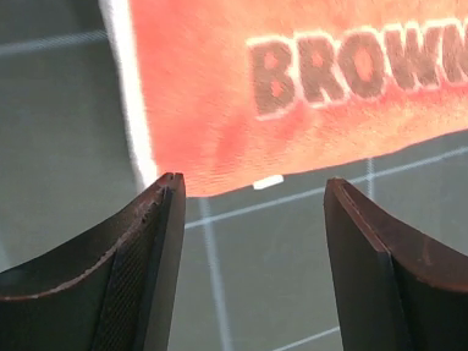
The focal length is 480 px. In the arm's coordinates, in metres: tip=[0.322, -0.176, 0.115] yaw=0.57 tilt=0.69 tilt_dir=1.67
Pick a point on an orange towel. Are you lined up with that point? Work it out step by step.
Orange towel: at (308, 37)
Spot straight below the gripper: (197, 125)
Gap right in the picture ≈ 0.058 m
Gap up in the picture ≈ 0.037 m
Picture right, in the arm's axes = (cos(yaw), sin(yaw)) = (cos(0.57), sin(0.57)) = (0.842, 0.540)
Picture up, in the arm's axes = (-sin(yaw), cos(yaw)) = (-0.540, 0.842)
Move = gap right * picture right + gap up * picture up = 0.058 * (0.842, 0.540) + 0.037 * (-0.540, 0.842) = (0.029, 0.062) m
Target = tip + move = (0.322, -0.176) + (0.029, 0.062) = (0.351, -0.114) m
Distance to move = sqrt(0.029^2 + 0.062^2) = 0.068 m
Lined up (within 0.02 m)? 0.068 >= 0.02, so no
